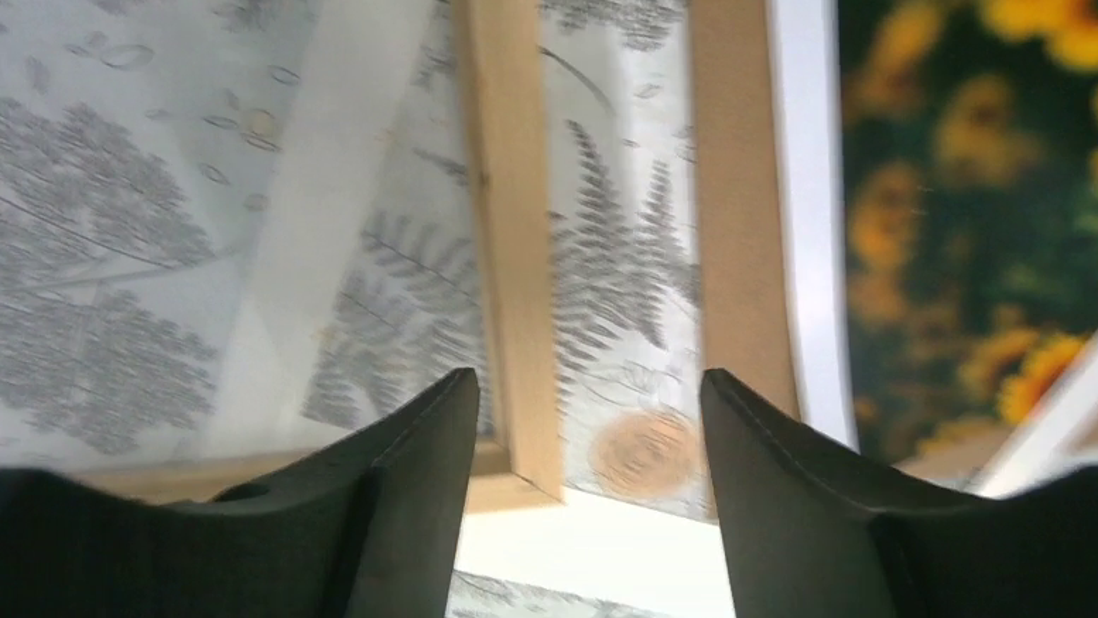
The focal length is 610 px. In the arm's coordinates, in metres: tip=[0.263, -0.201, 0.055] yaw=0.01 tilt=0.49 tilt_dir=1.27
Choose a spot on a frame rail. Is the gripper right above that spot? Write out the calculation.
Frame rail: at (502, 207)
Spot straight below the gripper: (571, 301)
Offset right in the picture ≈ -0.020 m
Offset up in the picture ≈ 0.031 m
Picture right, in the arm's axes = (cos(yaw), sin(yaw)) = (cos(0.01), sin(0.01)) = (1.000, 0.010)
Picture up, in the arm's axes = (-sin(yaw), cos(yaw)) = (-0.010, 1.000)
Move = offset right * picture right + offset up * picture up = -0.020 * (1.000, 0.010) + 0.031 * (-0.010, 1.000) = (-0.020, 0.031) m
New position = tip + move = (0.263, -0.201) + (-0.020, 0.031) = (0.243, -0.170) m
Length of the move = sqrt((-0.020)^2 + 0.031^2) = 0.037 m
Lined up (within 0.02 m)? 0.037 >= 0.02, so no
